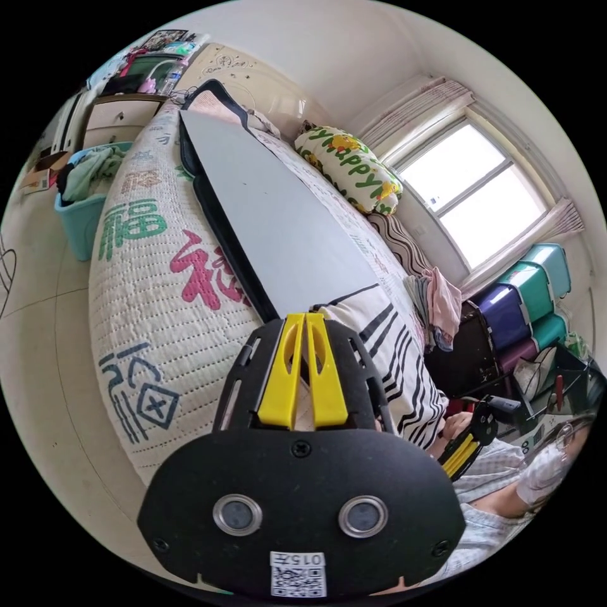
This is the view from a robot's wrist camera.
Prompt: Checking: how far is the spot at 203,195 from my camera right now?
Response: 22.6 cm

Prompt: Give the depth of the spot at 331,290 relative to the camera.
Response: 30.5 cm

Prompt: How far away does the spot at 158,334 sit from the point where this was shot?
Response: 11.8 cm

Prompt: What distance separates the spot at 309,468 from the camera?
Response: 3.9 cm

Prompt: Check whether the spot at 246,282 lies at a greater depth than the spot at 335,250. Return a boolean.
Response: false

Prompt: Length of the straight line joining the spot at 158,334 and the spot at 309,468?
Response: 15.1 cm

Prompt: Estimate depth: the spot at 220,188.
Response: 25.0 cm

